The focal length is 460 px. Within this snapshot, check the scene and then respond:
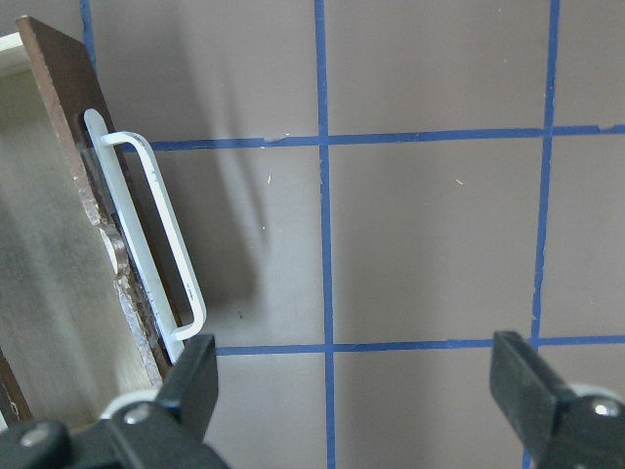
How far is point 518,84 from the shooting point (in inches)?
18.50

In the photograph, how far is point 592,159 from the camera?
48.5 cm

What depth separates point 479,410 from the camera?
54.4 centimetres

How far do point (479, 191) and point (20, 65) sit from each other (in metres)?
0.448

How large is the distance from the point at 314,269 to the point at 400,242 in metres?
0.099

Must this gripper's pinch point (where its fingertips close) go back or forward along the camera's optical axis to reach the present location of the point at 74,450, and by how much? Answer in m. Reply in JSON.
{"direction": "back", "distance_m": 0.064}

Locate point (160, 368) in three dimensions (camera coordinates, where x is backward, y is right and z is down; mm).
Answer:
(-376, -132, 112)

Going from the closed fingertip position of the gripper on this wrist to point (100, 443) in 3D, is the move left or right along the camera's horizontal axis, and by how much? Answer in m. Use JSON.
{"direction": "left", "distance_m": 0.058}

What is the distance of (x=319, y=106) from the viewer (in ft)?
1.557

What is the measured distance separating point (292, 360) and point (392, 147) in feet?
0.873

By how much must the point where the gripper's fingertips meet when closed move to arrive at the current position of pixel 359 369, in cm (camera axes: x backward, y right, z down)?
(-37.5, 3.4, 12.1)

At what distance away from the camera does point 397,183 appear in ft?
1.609

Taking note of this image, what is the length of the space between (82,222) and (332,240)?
0.254m

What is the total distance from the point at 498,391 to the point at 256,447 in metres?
0.484

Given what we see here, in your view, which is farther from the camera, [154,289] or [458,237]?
[458,237]

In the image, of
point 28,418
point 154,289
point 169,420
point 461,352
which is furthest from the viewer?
point 461,352

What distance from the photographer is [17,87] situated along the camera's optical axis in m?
0.411

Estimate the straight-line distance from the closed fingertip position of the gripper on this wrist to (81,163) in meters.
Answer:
0.266

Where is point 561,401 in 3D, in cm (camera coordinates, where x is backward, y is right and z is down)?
(-10.7, 5.7, 4.0)

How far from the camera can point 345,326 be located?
1.716 feet

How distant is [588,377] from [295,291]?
35.9 centimetres

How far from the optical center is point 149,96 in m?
0.473

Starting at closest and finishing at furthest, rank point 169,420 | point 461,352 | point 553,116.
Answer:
point 169,420 < point 553,116 < point 461,352

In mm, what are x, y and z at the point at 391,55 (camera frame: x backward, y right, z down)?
(-464, 72, -180)

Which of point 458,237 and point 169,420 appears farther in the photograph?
point 458,237

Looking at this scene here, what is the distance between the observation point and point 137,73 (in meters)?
0.468

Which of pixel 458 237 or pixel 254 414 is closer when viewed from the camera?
pixel 458 237
